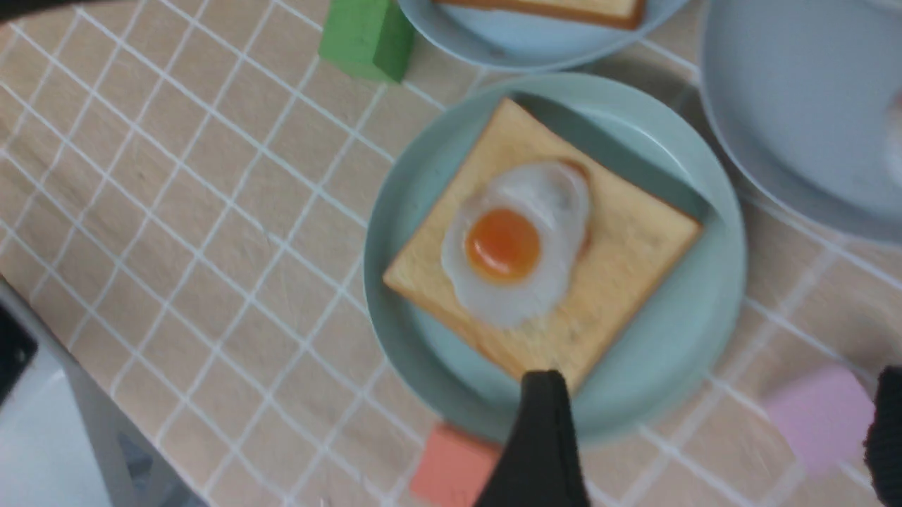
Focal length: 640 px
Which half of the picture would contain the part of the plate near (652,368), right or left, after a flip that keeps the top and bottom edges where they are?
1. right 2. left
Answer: 2
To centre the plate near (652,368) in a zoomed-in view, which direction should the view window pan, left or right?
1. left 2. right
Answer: 2
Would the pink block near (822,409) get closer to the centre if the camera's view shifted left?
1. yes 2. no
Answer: 2
